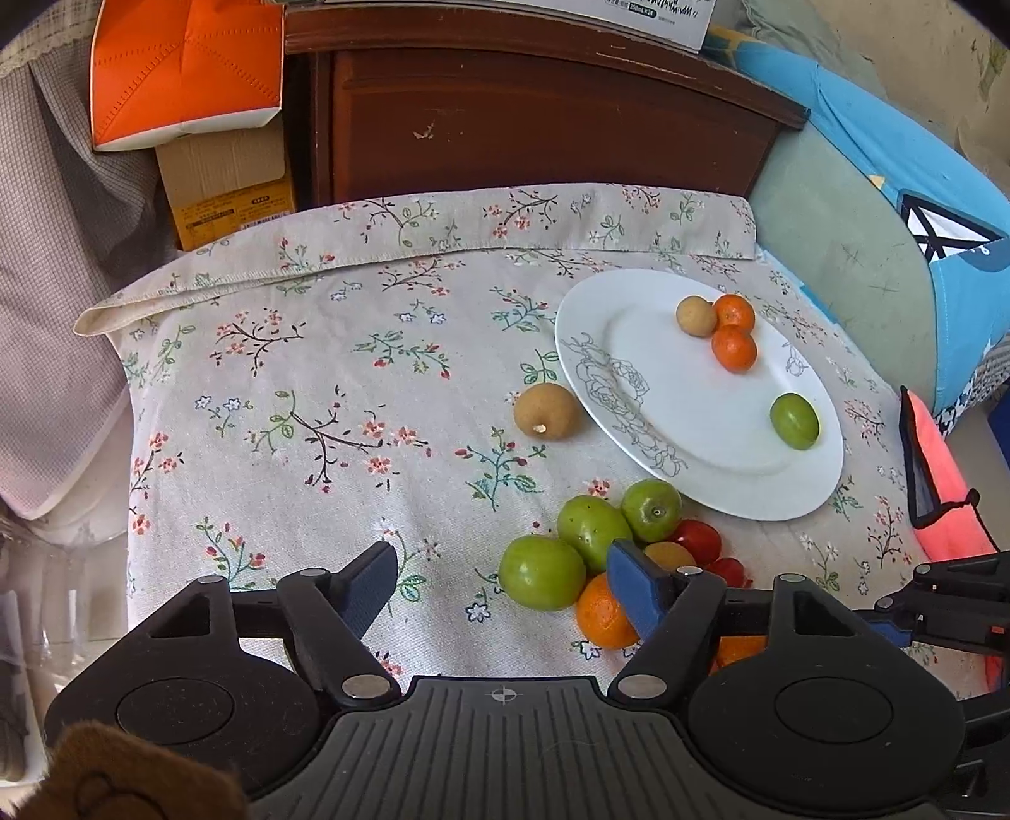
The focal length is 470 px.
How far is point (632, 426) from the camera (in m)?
0.228
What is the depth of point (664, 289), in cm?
31.9
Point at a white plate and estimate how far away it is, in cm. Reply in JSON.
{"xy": [695, 422], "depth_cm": 25.2}
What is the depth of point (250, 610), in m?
0.083
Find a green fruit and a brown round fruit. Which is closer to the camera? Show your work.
Green fruit: pixel (541, 573), depth ≈ 16.8 cm
Brown round fruit: pixel (545, 411), depth ≈ 21.7 cm
Comparison: 16.8 < 21.7
Answer: green fruit
